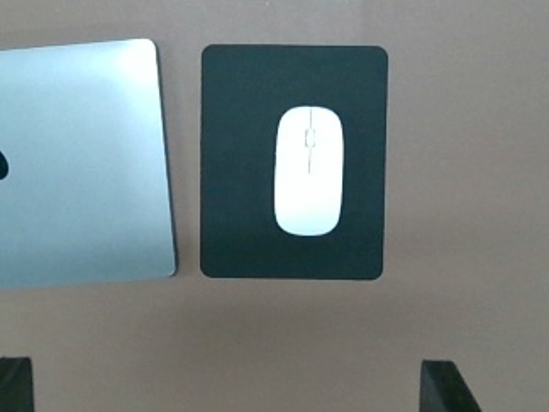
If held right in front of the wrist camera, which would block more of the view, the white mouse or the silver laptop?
the silver laptop

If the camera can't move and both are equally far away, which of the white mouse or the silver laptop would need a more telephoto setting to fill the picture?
the white mouse

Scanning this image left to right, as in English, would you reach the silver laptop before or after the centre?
before

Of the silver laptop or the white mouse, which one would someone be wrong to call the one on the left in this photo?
the white mouse

